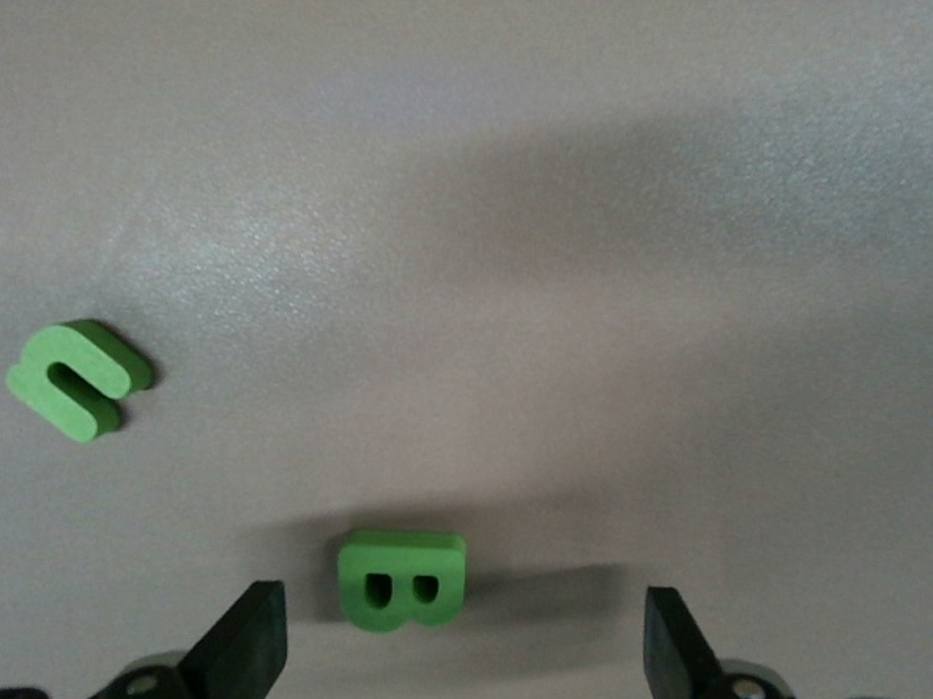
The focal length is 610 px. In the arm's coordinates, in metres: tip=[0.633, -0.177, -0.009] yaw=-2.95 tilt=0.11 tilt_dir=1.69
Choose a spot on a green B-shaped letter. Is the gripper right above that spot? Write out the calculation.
Green B-shaped letter: at (401, 576)
Spot straight below the gripper: (466, 615)
Gap right in the image ≈ -0.015 m
Gap up in the image ≈ 0.019 m
Image right, in the arm's axes = (cos(yaw), sin(yaw)) = (cos(-2.95), sin(-2.95)) = (-0.982, -0.190)
Image up, in the arm's axes = (-sin(yaw), cos(yaw)) = (0.190, -0.982)
Move = gap right · image right + gap up · image up = -0.015 · (-0.982, -0.190) + 0.019 · (0.190, -0.982) = (0.018, -0.016) m
Goal = tip + move = (0.633, -0.177) + (0.018, -0.016) = (0.651, -0.193) m
Length of the move = √(0.018² + (-0.016)²) = 0.024 m
Lined up (within 0.02 m)? 0.024 ≥ 0.02, so no
